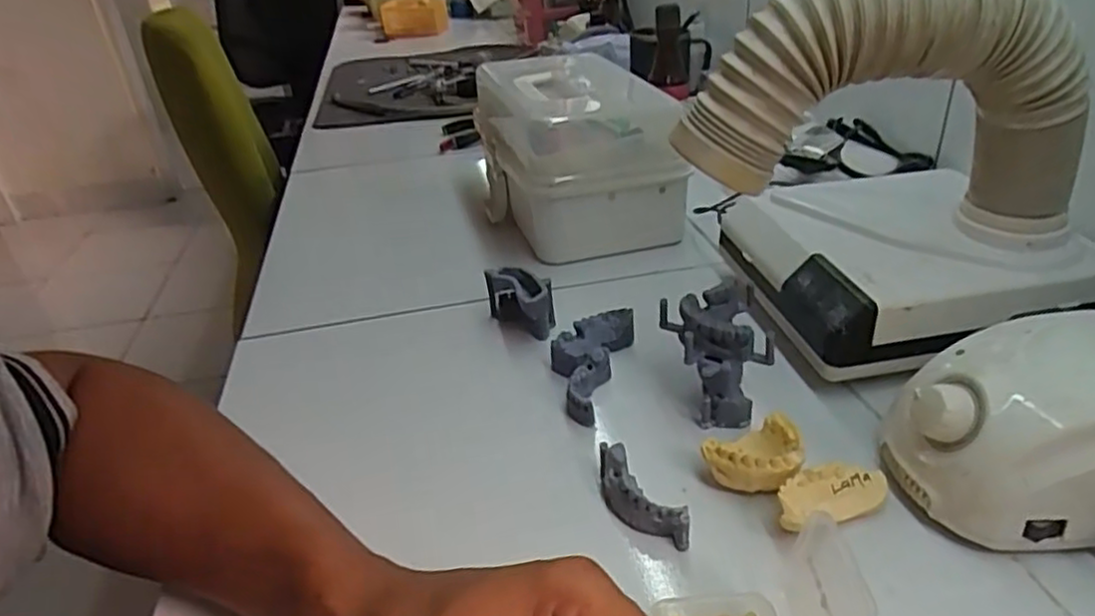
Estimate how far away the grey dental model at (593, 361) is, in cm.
49.3
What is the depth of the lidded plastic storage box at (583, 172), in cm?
70.6
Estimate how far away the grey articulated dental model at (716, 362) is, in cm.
45.8
